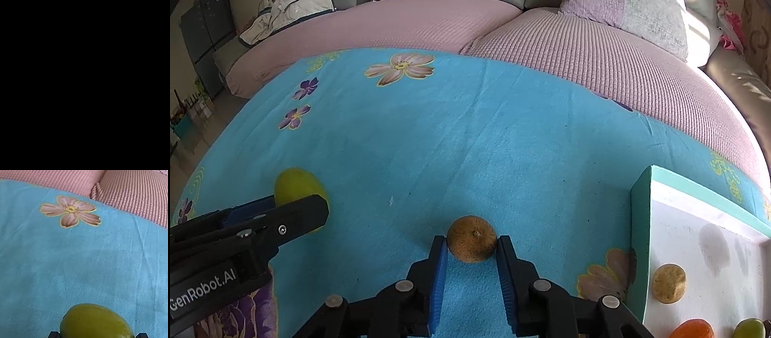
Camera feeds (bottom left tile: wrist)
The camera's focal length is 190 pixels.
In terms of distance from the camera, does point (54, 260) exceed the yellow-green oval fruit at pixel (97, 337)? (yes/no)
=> yes
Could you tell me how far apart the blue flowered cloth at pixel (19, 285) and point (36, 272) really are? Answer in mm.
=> 23
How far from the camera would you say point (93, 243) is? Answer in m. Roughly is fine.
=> 0.24
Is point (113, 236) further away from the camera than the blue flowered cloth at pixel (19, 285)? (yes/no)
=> yes
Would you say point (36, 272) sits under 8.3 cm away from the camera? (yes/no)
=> no
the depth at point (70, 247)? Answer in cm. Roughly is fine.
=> 22
